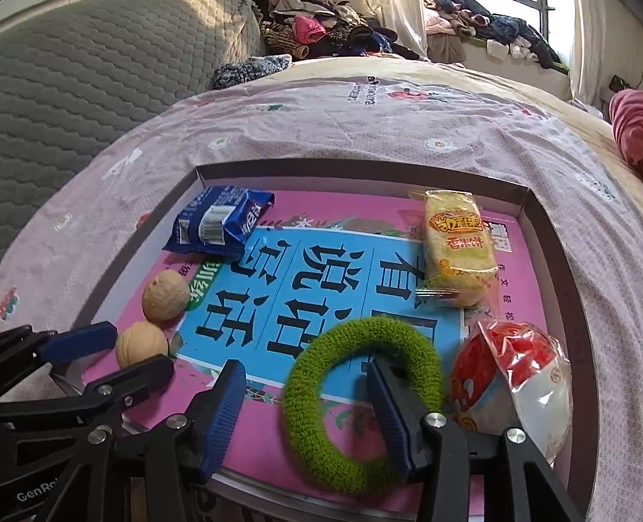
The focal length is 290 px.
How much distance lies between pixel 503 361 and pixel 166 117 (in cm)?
72.5

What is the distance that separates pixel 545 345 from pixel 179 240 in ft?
0.764

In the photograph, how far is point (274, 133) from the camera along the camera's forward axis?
337mm

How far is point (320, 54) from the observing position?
1.268 meters

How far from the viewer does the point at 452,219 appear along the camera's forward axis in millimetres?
162

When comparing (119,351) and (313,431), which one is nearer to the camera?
(313,431)

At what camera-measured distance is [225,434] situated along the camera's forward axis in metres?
0.077

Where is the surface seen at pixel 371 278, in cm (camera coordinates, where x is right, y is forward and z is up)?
(3.0, 17.2, -1.0)

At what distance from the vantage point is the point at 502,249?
175 millimetres

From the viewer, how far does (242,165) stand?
0.245m

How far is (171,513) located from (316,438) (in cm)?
7.0

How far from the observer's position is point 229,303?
0.170 meters

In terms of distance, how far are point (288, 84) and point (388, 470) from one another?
695 millimetres

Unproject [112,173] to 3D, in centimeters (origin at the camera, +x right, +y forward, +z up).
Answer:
(-35.0, 37.1, 16.1)

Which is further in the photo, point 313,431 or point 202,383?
point 202,383

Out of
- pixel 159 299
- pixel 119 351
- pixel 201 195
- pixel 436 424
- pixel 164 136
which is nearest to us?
pixel 436 424

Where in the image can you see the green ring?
[357,403]

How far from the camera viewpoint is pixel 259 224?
0.221 m
